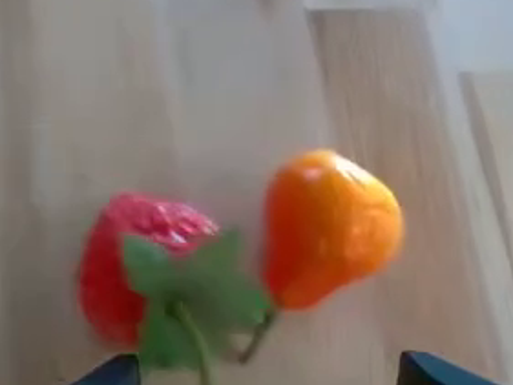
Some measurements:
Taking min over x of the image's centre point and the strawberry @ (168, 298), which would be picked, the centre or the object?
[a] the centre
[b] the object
b
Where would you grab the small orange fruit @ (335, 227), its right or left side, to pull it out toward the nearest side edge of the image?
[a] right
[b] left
a
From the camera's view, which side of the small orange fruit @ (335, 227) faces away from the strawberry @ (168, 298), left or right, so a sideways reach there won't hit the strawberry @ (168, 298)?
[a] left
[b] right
b
